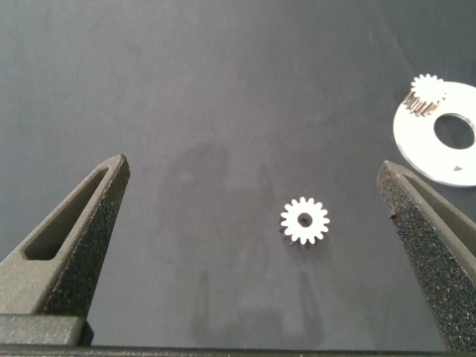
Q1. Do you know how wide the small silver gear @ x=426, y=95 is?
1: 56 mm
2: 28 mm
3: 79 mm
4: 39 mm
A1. 4

